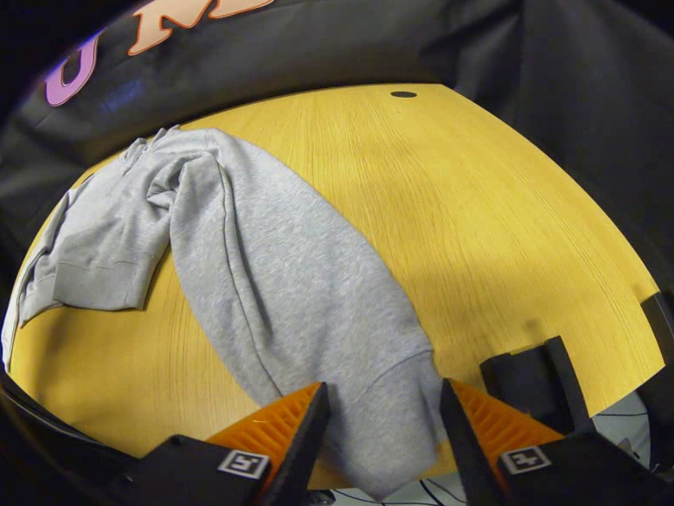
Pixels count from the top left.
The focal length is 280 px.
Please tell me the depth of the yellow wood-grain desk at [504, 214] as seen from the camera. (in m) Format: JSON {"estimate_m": 0.227}
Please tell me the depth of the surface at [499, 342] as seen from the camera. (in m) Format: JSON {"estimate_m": 0.149}
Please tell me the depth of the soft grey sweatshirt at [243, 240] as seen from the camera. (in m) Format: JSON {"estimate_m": 0.218}
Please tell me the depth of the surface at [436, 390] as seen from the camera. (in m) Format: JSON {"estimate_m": 0.131}
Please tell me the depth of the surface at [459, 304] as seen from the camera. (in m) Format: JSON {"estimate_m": 0.174}
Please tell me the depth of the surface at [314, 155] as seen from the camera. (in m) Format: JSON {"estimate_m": 0.348}
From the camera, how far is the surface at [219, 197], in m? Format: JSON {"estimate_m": 0.243}
